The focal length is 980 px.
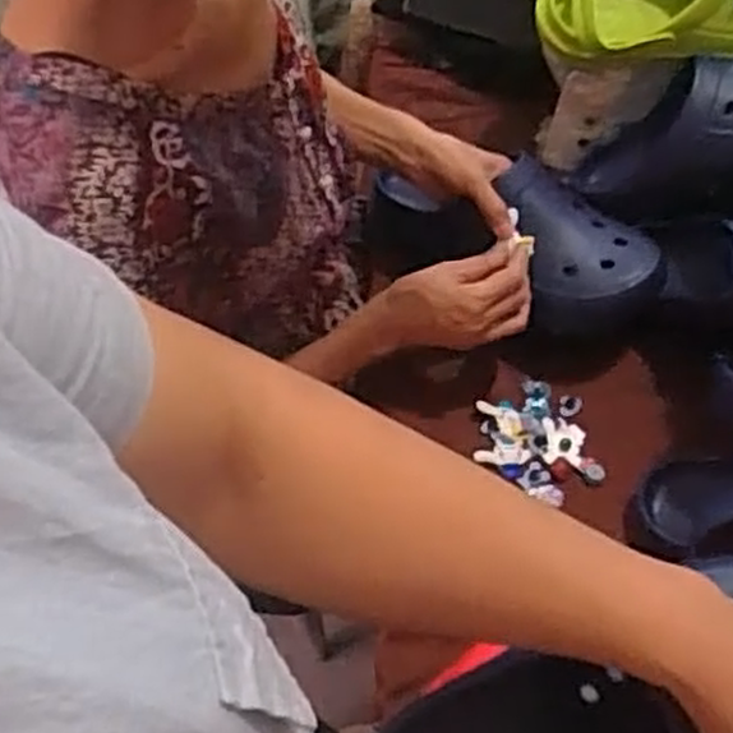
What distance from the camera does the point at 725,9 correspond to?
2.812 ft

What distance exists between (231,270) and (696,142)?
43.7 cm

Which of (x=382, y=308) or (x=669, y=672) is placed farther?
(x=382, y=308)

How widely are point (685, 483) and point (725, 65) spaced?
37.2cm

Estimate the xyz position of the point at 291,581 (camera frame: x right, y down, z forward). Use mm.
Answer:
(-29, 84, 386)

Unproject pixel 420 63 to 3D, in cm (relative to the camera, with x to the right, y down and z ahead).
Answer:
(6.0, -33.4, 106.7)

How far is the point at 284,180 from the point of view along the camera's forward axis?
72.7 cm

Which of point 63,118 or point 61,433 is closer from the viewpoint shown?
point 61,433

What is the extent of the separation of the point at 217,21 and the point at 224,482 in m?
0.381

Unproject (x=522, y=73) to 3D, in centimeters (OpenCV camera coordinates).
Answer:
(16.3, -30.5, 100.9)

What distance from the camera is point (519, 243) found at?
0.822 metres

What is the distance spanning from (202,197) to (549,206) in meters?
0.359

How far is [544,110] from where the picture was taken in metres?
0.997

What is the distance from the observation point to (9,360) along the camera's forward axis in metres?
0.225

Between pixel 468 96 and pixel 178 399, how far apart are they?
0.780 m

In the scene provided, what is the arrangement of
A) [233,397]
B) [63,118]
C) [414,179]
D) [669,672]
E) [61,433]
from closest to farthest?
[61,433], [233,397], [669,672], [63,118], [414,179]

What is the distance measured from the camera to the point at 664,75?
2.929 ft

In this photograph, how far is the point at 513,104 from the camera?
1.012m

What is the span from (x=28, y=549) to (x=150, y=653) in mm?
38

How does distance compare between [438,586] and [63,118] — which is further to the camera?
[63,118]

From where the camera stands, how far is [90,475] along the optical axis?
24.7 centimetres

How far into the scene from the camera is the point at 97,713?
20.3 centimetres

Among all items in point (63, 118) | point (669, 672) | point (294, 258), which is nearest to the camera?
point (669, 672)
